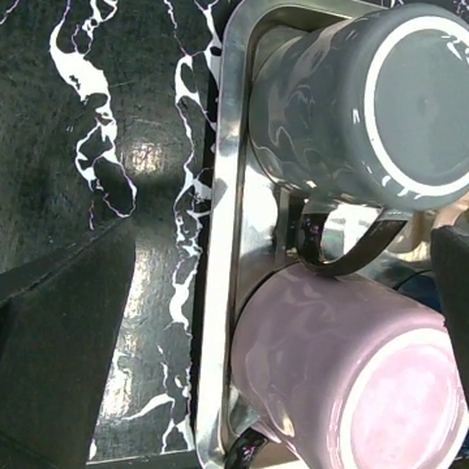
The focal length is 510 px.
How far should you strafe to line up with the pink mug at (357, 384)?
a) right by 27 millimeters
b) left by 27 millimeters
a
